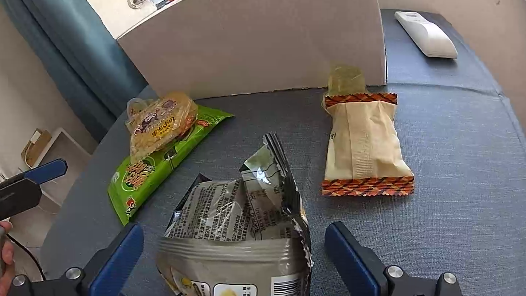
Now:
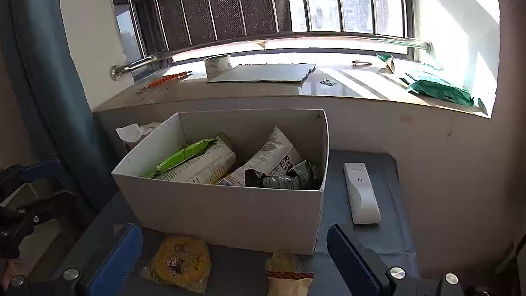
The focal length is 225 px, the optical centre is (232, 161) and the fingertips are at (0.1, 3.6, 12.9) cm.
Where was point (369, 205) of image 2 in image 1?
[439, 36]
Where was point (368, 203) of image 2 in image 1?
[437, 35]
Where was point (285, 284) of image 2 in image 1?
[358, 108]
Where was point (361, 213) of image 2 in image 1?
[432, 44]
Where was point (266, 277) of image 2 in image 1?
[325, 112]
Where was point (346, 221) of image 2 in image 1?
[416, 56]
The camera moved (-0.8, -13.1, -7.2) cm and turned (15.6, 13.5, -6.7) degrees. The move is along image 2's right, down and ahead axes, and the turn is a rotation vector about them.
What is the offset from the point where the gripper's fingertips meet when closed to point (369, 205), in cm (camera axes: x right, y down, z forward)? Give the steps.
Same point in image 1: (439, 36)
Lens distortion: too large to triangulate
Depth by eye ≈ 28.5 cm
Right of the camera ≈ 20.6 cm
Down from the camera ≈ 6.5 cm
From the fingertips = (right, down, depth) - fingertips = (20.6, 6.5, 28.5) - (0.1, 3.6, 12.9) = (20.5, 2.9, 15.6) cm
Between the fingers? no
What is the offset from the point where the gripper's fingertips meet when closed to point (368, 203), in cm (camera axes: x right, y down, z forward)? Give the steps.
Same point in image 1: (437, 35)
Lens distortion: too large to triangulate
Depth by eye ≈ 28.8 cm
Right of the camera ≈ 20.4 cm
Down from the camera ≈ 6.3 cm
From the fingertips = (right, down, depth) - fingertips = (20.4, 6.3, 28.8) - (0.1, 3.6, 12.9) = (20.3, 2.7, 15.9) cm
Between the fingers? no
